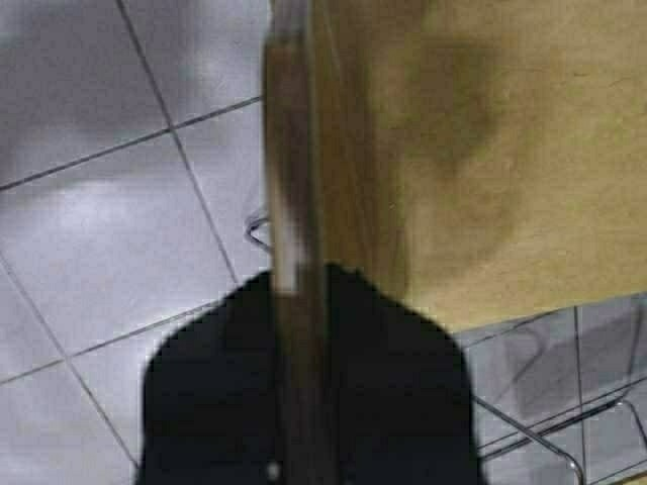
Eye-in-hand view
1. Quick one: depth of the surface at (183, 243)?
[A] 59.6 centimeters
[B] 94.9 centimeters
[B] 94.9 centimeters
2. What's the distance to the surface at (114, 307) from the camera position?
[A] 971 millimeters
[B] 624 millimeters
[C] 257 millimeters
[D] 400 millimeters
[A] 971 millimeters
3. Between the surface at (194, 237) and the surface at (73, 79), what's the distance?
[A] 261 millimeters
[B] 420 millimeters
[A] 261 millimeters
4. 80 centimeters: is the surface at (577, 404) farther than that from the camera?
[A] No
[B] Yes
[B] Yes
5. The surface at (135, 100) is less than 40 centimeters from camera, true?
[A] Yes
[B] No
[B] No
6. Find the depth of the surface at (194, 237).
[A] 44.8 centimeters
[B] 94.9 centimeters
[B] 94.9 centimeters
